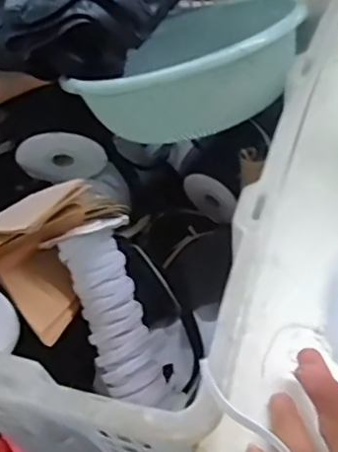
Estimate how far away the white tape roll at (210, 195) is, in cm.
58.9
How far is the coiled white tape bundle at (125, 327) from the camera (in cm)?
43.1
